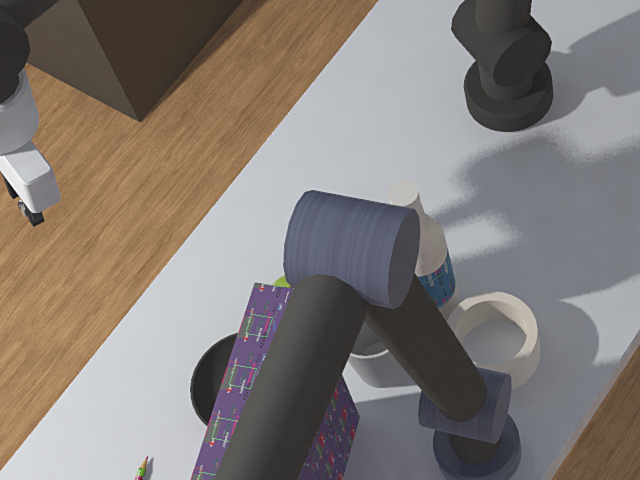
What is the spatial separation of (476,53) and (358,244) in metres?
0.730

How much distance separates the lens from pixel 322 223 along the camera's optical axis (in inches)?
38.43

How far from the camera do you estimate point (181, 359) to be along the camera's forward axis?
1671 millimetres

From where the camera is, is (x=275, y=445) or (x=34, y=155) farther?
(x=34, y=155)

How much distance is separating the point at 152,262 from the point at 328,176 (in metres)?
0.811

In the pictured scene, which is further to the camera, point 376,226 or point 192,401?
point 192,401

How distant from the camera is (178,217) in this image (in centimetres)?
254.2

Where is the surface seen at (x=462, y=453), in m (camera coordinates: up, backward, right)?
(-0.214, -1.489, 0.143)

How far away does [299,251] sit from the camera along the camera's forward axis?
0.978 meters

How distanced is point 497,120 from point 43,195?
1.974 ft

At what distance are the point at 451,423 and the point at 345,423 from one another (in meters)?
0.163

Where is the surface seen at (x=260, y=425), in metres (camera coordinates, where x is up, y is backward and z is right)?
(-0.122, -0.976, -0.039)

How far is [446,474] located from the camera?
1.517m

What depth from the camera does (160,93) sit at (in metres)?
2.669

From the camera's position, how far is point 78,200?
2.601 metres

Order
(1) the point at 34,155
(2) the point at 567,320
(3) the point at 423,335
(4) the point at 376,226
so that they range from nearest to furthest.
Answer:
(4) the point at 376,226 < (3) the point at 423,335 < (1) the point at 34,155 < (2) the point at 567,320

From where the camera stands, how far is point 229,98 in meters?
2.651

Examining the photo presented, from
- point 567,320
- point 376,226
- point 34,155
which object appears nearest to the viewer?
point 376,226

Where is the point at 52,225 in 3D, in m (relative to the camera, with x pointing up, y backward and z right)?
(0.025, -2.584, -0.466)

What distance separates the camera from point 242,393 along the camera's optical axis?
4.294ft

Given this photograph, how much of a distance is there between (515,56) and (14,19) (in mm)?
614

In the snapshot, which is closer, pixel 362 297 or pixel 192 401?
pixel 362 297

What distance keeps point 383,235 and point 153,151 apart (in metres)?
1.702
